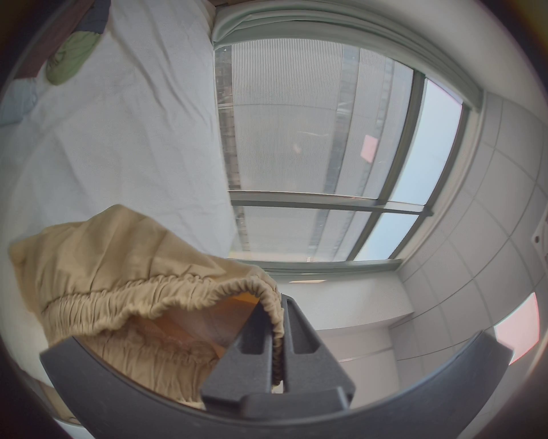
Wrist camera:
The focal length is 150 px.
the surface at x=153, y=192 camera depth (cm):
43.7
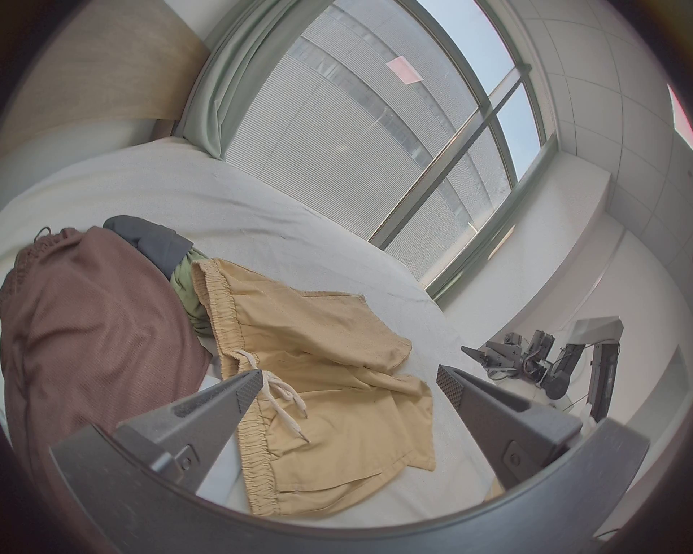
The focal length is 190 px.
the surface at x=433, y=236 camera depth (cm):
170.7
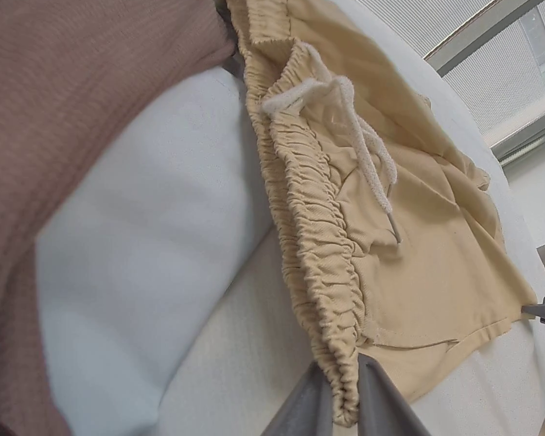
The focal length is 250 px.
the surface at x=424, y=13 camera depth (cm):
90.5
